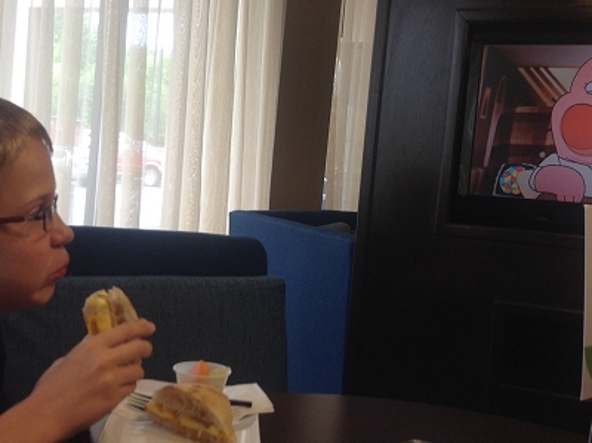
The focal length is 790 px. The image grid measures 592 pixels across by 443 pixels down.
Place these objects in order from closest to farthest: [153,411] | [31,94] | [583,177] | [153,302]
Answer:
[153,411] → [153,302] → [583,177] → [31,94]

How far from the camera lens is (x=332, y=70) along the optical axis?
482cm

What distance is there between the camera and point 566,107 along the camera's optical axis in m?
2.36

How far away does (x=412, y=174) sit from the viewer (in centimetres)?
253

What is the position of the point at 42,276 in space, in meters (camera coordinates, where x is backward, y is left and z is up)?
(-0.96, 0.31, -0.07)

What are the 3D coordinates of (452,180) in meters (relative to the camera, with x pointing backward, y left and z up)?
(-2.48, -0.48, 0.13)

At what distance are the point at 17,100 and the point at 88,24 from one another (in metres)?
0.46

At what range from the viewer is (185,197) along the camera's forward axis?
3.78 metres

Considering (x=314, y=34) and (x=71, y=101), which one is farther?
(x=314, y=34)

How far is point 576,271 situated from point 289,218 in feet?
5.33

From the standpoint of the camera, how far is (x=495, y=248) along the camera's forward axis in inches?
95.7

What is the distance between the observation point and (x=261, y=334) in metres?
1.72

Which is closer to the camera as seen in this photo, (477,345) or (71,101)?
(477,345)

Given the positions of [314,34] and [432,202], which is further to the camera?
[314,34]

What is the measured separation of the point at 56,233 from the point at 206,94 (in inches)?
119

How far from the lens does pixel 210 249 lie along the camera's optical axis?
1932mm

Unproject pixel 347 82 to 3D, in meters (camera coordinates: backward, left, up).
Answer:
(-4.90, -0.31, 0.86)

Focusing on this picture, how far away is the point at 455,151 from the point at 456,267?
14.2 inches

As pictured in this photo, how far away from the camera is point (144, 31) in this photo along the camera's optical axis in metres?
3.41

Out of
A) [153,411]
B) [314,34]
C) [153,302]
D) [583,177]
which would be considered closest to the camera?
[153,411]

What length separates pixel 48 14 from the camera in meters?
2.95

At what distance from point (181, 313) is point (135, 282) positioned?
118mm

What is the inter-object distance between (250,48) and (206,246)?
8.03ft
